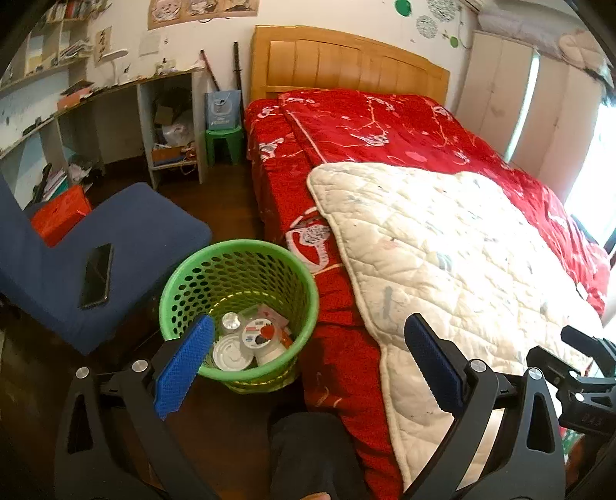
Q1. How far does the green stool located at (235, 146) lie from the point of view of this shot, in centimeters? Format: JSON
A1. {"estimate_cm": 152.3}

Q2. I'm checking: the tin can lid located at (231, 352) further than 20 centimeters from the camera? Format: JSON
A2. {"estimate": true}

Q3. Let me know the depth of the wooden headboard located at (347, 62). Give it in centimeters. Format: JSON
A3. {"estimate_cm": 134.5}

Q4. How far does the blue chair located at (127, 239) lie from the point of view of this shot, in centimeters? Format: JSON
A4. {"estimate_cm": 42.7}

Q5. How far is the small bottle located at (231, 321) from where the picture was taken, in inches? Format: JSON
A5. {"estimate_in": 19.1}

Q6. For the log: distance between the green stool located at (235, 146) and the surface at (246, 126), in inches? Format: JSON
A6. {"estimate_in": 9.1}

